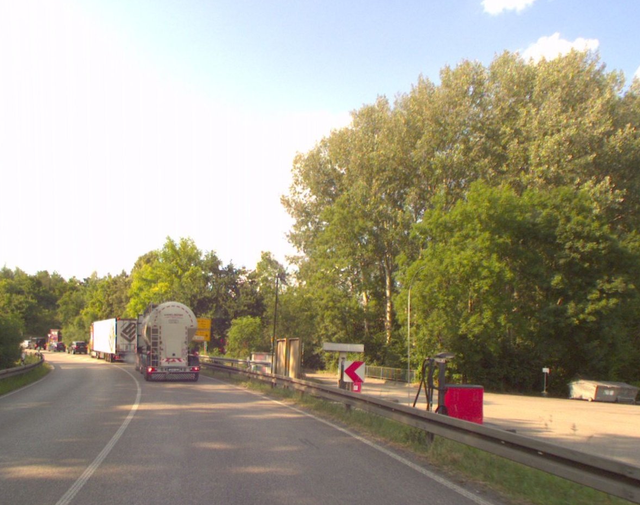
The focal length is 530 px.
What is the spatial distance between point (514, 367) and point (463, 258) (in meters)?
10.1

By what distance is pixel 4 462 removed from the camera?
20.3 ft

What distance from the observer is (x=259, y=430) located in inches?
374

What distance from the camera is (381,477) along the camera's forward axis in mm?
6196

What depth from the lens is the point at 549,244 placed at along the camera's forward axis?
158 feet

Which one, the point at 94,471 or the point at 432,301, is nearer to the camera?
the point at 94,471

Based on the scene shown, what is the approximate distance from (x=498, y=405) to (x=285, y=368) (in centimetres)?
1104

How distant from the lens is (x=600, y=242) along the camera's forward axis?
4167cm

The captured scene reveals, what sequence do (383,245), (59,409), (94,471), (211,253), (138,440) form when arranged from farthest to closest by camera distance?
1. (211,253)
2. (383,245)
3. (59,409)
4. (138,440)
5. (94,471)

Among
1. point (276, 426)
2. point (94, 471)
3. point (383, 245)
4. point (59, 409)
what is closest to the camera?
point (94, 471)

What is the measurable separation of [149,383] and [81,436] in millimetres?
14382

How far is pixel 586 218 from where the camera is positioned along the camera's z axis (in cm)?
5043

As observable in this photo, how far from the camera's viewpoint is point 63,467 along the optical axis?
6.03 m

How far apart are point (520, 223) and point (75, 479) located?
134ft

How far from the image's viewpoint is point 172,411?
12048 mm

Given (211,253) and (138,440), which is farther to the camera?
(211,253)

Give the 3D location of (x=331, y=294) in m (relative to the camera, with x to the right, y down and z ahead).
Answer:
(0.64, 3.80, 48.66)

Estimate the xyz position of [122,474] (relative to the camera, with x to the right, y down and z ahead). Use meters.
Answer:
(-2.40, 2.64, 5.81)

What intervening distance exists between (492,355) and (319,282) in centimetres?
2326

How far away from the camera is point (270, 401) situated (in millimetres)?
15104

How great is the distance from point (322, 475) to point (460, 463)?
1888 millimetres

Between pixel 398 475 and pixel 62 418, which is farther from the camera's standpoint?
pixel 62 418

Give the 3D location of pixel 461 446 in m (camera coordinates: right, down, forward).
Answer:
(2.12, 2.97, 8.33)
